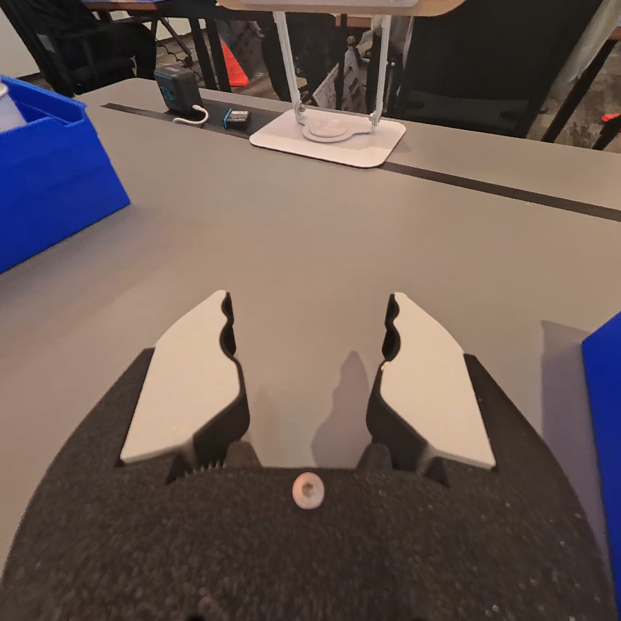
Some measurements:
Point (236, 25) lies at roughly 207 cm from the camera.
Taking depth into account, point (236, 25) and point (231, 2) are 260 cm apart.
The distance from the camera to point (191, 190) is 35 cm.
